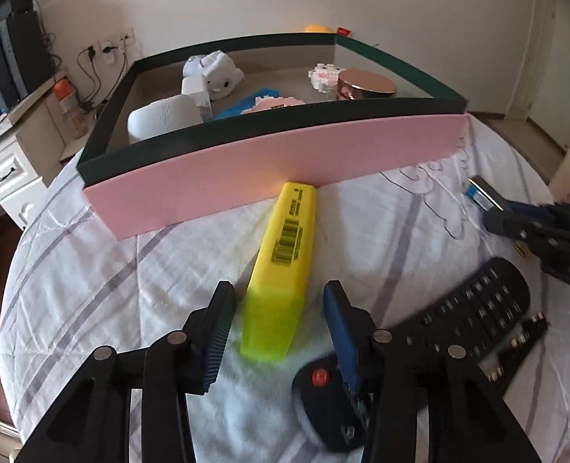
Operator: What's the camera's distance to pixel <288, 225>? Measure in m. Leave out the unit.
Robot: 0.121
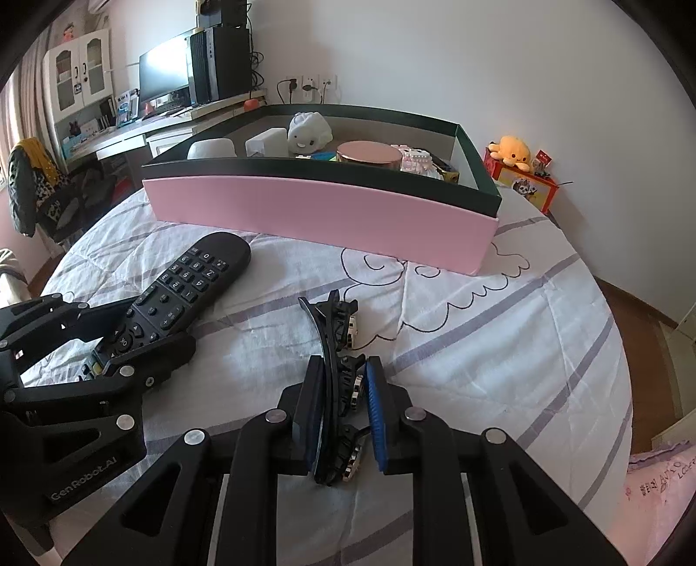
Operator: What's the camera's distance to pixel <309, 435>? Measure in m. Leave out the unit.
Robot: 0.070
